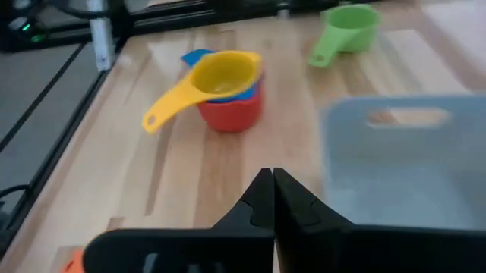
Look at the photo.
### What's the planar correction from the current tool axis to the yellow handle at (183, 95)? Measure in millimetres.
left by 79 mm and up by 8 mm

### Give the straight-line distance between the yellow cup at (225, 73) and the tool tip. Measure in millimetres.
215 mm

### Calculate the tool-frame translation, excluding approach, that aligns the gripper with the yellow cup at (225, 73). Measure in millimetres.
left by 39 mm and up by 26 mm

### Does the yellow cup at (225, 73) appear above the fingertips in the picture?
yes

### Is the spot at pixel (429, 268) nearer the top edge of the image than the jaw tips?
no

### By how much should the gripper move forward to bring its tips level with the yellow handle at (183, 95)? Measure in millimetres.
162 mm

